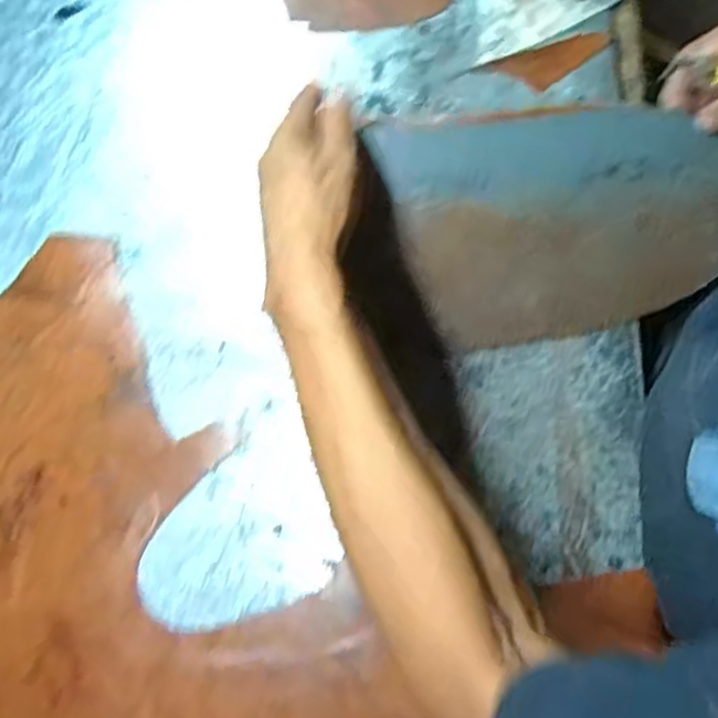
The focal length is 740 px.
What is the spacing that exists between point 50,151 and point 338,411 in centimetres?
37.0

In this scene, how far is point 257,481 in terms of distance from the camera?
20.38 inches

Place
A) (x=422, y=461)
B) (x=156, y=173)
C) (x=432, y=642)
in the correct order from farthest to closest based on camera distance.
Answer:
(x=156, y=173)
(x=422, y=461)
(x=432, y=642)

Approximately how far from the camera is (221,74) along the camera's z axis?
0.577 meters

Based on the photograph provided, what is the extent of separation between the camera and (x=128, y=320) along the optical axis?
1.821ft

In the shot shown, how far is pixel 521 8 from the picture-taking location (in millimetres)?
548

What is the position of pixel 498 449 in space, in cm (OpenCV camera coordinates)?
(9.7, 5.9, 49.9)

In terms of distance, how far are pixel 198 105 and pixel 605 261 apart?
1.087ft

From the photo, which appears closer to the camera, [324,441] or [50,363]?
[324,441]

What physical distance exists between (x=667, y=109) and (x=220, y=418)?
360 mm

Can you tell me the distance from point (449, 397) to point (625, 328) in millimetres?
131

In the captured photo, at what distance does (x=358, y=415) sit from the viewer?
1.178ft

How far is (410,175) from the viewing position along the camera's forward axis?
1.515ft

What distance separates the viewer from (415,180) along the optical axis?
46.3 cm

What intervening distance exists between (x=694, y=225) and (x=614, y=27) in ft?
0.608

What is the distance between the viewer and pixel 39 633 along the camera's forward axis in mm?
517

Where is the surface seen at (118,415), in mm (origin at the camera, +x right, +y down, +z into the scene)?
(-166, 37, 543)

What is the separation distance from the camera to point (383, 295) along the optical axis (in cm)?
49.6

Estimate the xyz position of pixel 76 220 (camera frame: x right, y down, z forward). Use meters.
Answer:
(-0.209, -0.107, 0.570)

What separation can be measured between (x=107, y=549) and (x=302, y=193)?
282 millimetres

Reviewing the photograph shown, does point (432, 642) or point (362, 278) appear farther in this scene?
point (362, 278)

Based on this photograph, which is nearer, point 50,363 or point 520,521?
point 520,521

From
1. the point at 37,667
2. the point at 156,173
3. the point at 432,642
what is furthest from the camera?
the point at 156,173
